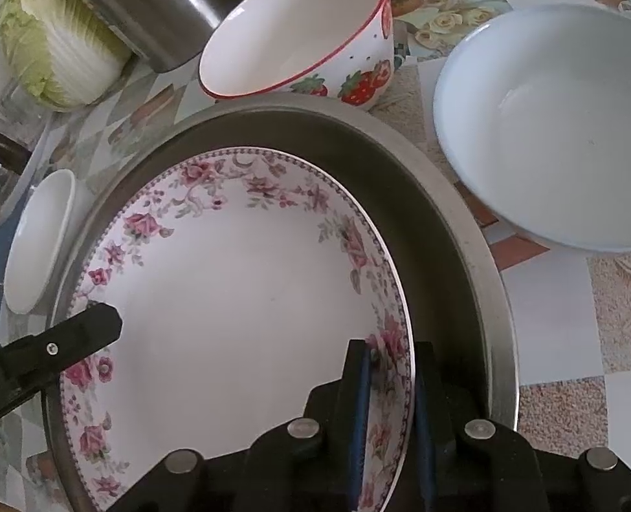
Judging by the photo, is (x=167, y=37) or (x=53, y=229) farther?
(x=167, y=37)

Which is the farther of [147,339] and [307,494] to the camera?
[147,339]

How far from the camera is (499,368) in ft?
0.300

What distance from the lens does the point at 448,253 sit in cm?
11.0

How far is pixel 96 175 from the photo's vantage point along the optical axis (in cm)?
34.7

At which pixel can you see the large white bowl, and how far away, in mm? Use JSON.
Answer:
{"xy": [582, 128], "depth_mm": 133}

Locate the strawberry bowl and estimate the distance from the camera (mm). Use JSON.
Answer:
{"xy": [304, 35], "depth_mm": 232}

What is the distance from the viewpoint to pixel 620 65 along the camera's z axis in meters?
0.116

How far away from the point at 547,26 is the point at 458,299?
0.128 m

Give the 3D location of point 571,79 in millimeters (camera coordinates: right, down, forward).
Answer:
(108, -78, 134)

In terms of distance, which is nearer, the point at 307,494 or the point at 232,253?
the point at 307,494

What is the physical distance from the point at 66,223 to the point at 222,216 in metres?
0.128

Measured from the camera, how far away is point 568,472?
5.9 centimetres

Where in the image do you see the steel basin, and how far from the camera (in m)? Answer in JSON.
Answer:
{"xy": [459, 231], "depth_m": 0.110}

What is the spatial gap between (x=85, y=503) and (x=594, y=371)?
0.232 meters

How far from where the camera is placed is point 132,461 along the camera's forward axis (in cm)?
16.4

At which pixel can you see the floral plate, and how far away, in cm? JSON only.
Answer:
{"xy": [246, 308], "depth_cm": 16.7}

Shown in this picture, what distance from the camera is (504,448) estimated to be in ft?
0.217

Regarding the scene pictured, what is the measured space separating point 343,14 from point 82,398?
10.18 inches

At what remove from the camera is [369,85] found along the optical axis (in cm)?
18.7

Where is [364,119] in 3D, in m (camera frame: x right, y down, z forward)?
(0.017, -0.050, 0.139)
